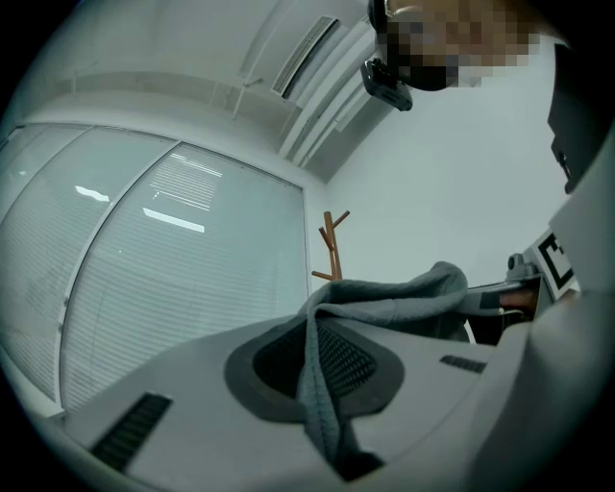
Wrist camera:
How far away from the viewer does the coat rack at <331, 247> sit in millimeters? 490
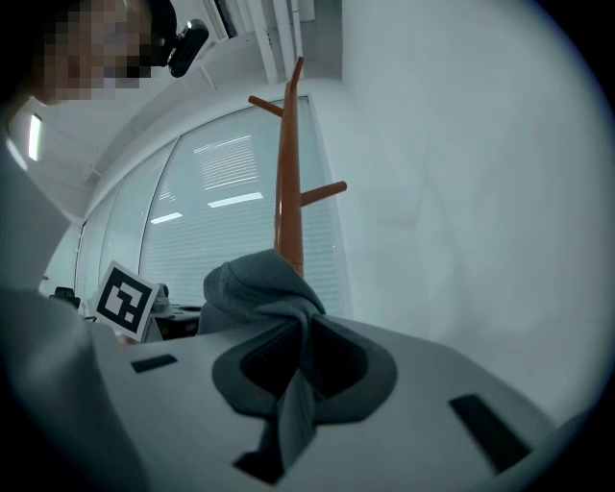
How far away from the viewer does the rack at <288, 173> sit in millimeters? 157
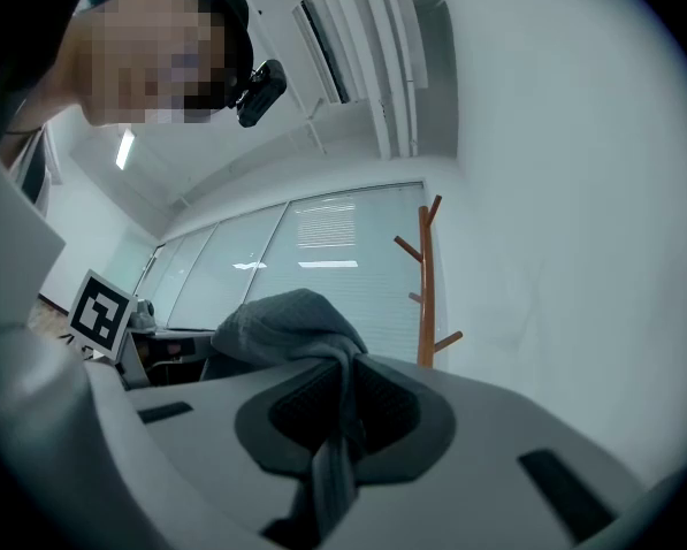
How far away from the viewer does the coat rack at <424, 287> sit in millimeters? 368
